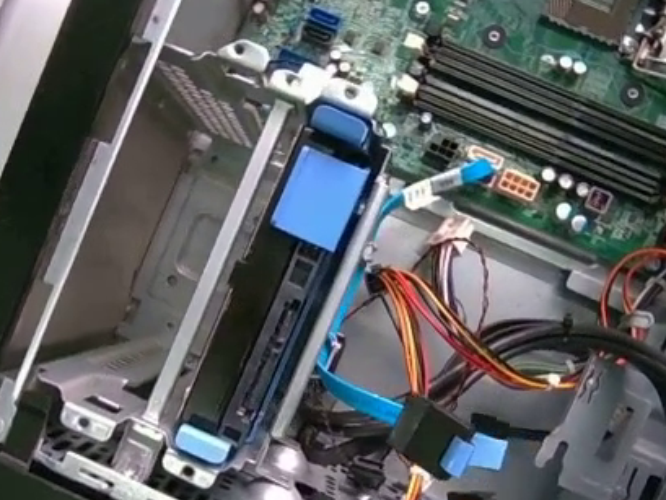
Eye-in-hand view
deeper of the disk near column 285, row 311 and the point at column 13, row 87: point at column 13, row 87
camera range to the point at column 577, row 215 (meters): 0.325
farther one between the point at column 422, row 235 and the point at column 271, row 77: point at column 422, row 235
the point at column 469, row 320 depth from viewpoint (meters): 0.342
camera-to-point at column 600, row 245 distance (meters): 0.334
